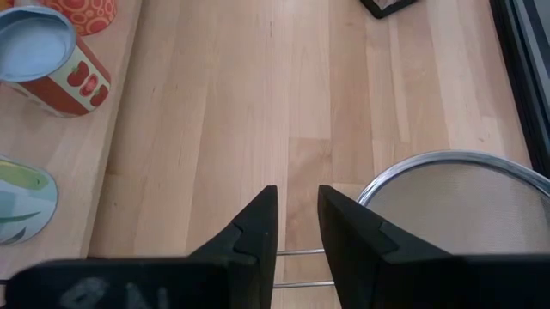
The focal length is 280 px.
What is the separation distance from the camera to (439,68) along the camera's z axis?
13.80 inches

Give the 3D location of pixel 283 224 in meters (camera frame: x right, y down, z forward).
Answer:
(0.009, 0.068, 0.272)

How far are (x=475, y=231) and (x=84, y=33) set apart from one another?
15.46 inches

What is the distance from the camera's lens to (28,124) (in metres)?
0.23

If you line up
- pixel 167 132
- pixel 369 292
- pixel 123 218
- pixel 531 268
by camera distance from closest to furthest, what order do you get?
pixel 531 268
pixel 369 292
pixel 123 218
pixel 167 132

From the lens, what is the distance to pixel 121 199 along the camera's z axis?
264 millimetres

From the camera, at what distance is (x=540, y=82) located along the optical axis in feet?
1.11

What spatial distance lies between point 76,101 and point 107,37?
0.08 m

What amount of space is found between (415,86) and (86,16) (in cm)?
35.7

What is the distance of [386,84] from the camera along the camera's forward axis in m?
0.33

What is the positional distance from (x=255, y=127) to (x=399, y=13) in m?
0.26

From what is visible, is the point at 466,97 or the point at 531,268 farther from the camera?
the point at 466,97

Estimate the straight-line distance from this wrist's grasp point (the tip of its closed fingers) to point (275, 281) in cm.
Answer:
17.6

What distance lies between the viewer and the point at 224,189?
27.7 cm

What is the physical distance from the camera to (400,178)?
246 millimetres

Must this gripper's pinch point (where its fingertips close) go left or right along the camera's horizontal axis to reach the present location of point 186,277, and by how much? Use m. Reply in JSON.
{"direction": "left", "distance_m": 0.021}

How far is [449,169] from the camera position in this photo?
0.774ft

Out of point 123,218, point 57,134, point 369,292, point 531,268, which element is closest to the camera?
point 531,268

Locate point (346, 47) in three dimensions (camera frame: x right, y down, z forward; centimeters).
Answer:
(9.1, -13.4, 34.5)

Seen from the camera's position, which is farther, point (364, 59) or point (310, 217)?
point (364, 59)

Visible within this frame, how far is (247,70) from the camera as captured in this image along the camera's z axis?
0.32 m

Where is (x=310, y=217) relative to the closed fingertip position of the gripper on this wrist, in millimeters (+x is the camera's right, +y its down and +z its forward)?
(26, 44, 167)

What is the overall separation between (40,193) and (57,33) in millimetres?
119

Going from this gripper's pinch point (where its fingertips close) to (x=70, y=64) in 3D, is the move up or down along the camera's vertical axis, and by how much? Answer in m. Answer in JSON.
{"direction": "up", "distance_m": 0.084}

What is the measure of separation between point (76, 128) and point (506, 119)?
0.47 m

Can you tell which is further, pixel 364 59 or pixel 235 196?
pixel 364 59

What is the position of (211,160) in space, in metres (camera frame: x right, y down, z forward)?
(-0.064, 0.006, 0.285)
